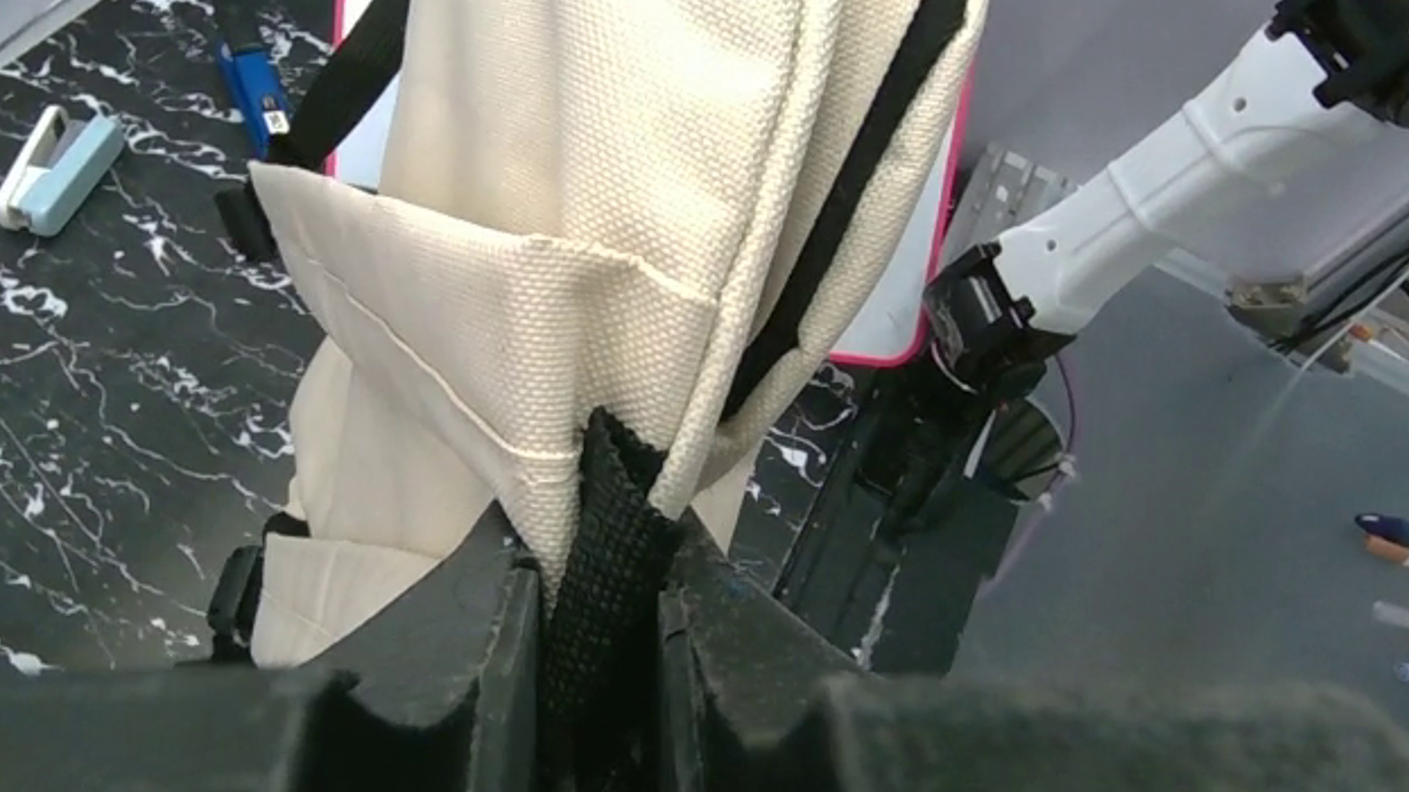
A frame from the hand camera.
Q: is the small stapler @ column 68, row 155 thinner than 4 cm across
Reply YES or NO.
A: NO
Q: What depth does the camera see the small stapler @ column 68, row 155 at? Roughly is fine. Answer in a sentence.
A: I'd estimate 69 cm.
